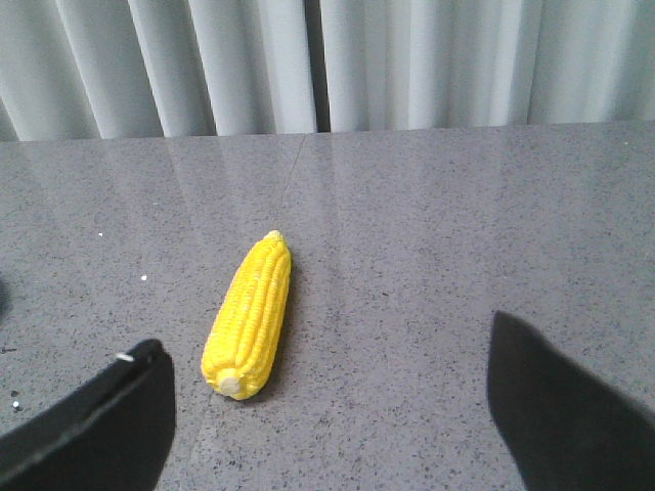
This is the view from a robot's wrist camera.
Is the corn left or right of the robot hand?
Left
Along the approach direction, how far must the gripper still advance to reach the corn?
Approximately 223 millimeters
